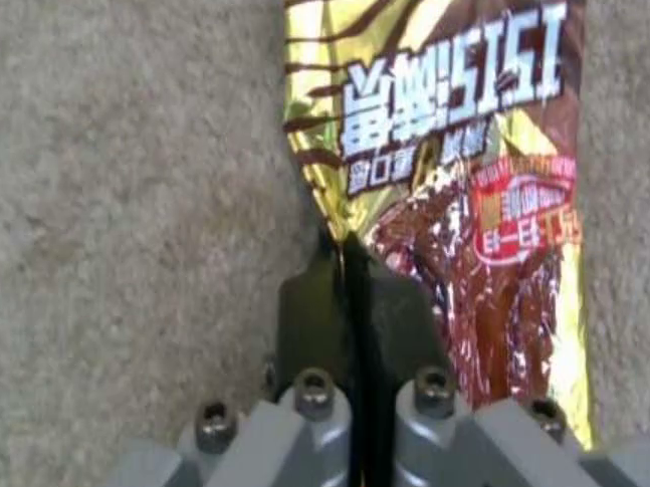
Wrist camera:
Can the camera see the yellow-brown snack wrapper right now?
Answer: Yes.
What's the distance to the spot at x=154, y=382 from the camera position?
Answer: ~5.0 inches.
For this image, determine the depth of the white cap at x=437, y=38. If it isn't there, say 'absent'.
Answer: absent
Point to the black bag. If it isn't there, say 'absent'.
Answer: absent
